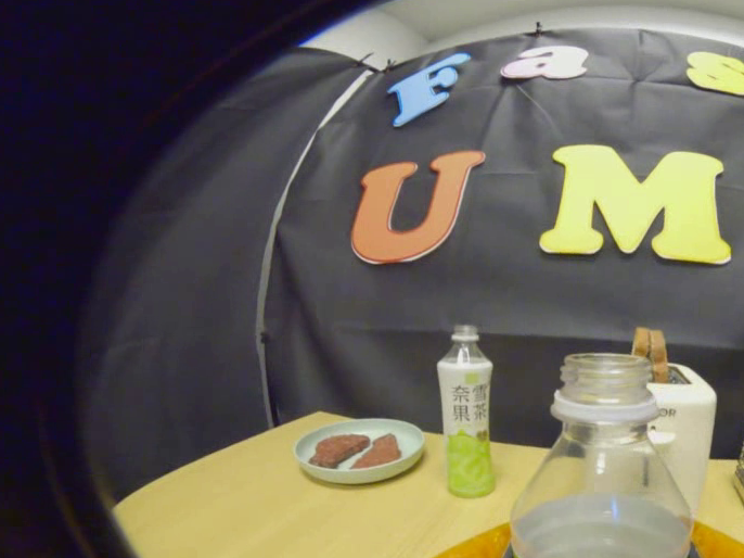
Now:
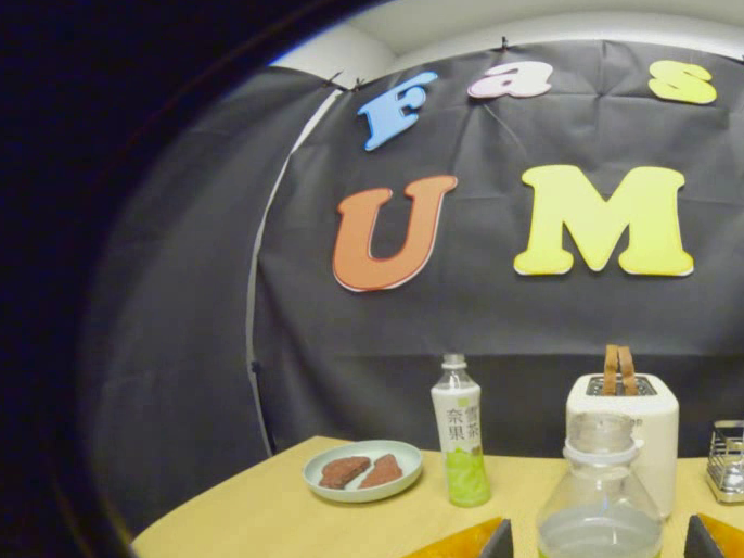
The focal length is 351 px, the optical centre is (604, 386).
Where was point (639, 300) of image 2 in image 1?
[671, 287]
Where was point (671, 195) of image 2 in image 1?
[709, 182]
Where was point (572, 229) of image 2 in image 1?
[603, 209]
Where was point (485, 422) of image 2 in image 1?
[495, 405]
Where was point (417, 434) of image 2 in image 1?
[422, 415]
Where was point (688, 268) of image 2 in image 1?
[724, 257]
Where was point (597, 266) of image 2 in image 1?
[628, 248]
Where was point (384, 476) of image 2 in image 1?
[381, 457]
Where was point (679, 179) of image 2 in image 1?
[717, 166]
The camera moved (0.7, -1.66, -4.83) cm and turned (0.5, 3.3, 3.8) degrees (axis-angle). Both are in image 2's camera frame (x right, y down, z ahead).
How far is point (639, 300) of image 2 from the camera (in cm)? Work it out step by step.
Same point in image 1: (671, 287)
Lens distortion: too large to triangulate
Depth: about 62.9 cm
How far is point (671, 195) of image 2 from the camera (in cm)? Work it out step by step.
Same point in image 1: (709, 182)
Lens distortion: too large to triangulate
Depth: about 61.1 cm
